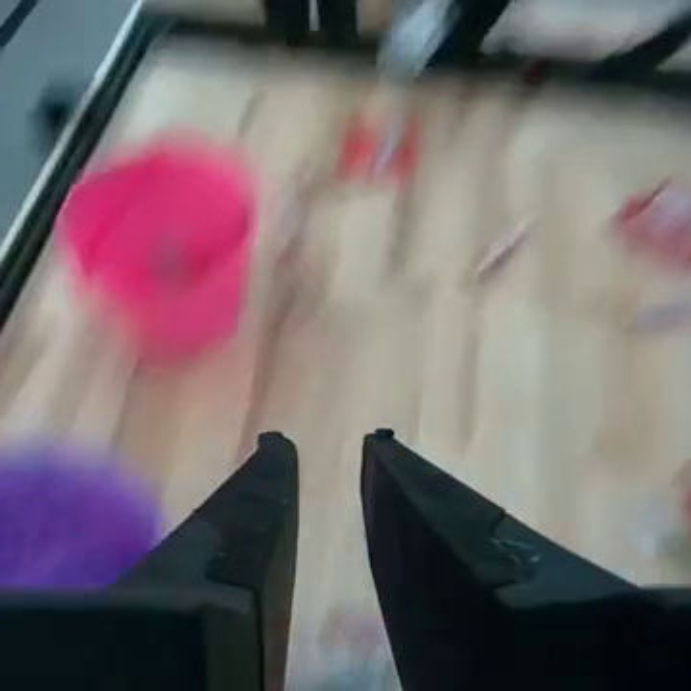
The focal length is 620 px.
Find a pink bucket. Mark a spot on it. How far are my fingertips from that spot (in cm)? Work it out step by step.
Where the fingertips would meet: pixel (332, 460), depth ≈ 11.0 cm
Pink bucket: pixel (156, 217), depth ≈ 53.4 cm
Forward = object depth - fingertip depth = 53.4 - 11.0 = 42.4 cm
Right of the fingertips ≈ -11.1 cm
Down from the fingertips ≈ -13.3 cm
Straight-line distance = √(forward² + right² + down²) = √(42.4² + (-11.1)² + (-13.3)²) = 45.8 cm
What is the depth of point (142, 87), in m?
0.700
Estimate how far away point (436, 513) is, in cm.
7.5
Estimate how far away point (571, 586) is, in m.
0.058
